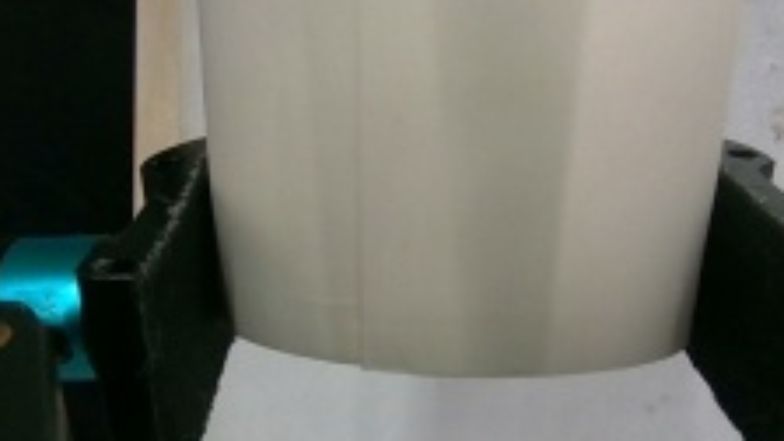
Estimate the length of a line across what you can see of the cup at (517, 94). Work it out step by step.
True size ≈ 5.5 cm
Edges: (208, 94), (726, 94)
Size in pixels = 726 - 208 = 518 px
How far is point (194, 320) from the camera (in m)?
0.086
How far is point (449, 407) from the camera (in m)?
0.197
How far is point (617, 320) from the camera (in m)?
0.079
